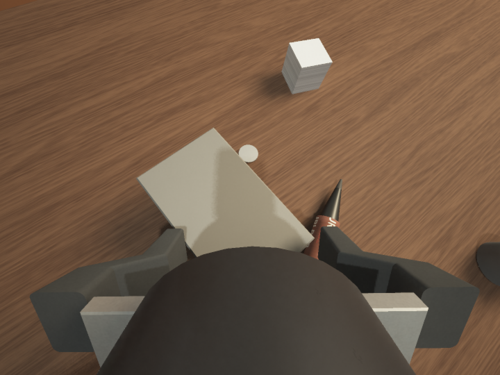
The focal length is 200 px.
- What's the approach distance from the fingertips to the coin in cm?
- 9.5 centimetres
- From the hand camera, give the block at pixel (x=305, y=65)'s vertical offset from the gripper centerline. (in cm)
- up: 11.3 centimetres
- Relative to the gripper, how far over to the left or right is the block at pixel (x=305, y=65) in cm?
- right: 5.1 centimetres
